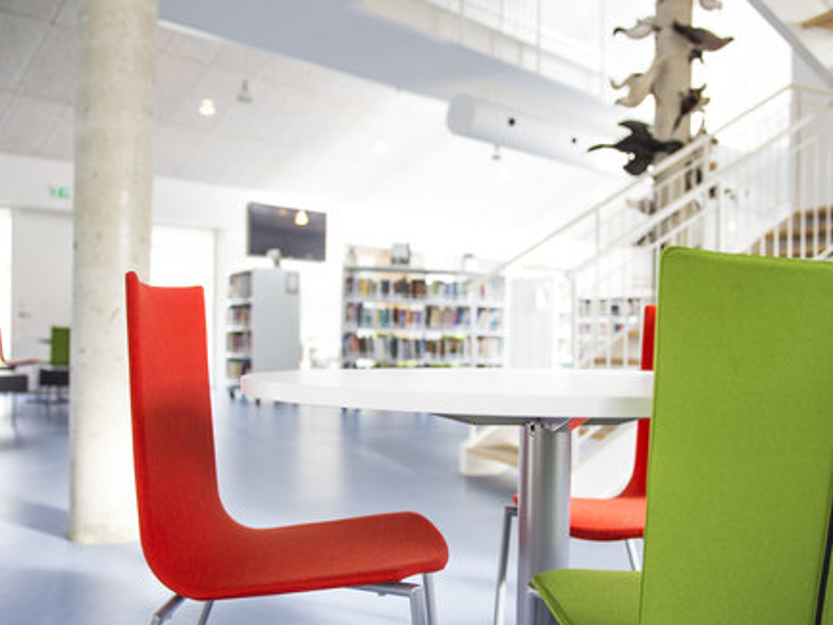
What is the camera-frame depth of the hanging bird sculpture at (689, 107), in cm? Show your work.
Edge pixels: (673, 126), (709, 98)
Real size parallel to the image plane ≈ 22.7 cm
Size in the image = √((709 − 673)² + (126 − 98)²) = 46 px
Focal length ≈ 730 px
Depth = focal length × real size / size in the image = 730 × 22.7 / 46 = 360.2 cm
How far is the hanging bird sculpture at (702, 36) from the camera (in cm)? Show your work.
Edge pixels: (670, 25), (732, 41)
Real size parallel to the image plane ≈ 31.3 cm
Size in the image = √((732 − 670)² + (41 − 25)²) = 64 px
Depth = focal length × real size / size in the image = 730 × 31.3 / 64 = 357.0 cm
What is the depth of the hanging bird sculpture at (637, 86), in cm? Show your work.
Edge pixels: (613, 88), (664, 61)
Real size parallel to the image plane ≈ 28.8 cm
Size in the image = √((664 − 613)² + (88 − 61)²) = 58 px
Depth = focal length × real size / size in the image = 730 × 28.8 / 58 = 362.5 cm
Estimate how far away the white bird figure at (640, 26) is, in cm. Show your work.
Edge pixels: (614, 35), (656, 21)
Real size parallel to the image plane ≈ 22.3 cm
Size in the image = √((656 − 614)² + (35 − 21)²) = 44 px
Depth = focal length × real size / size in the image = 730 × 22.3 / 44 = 370.0 cm
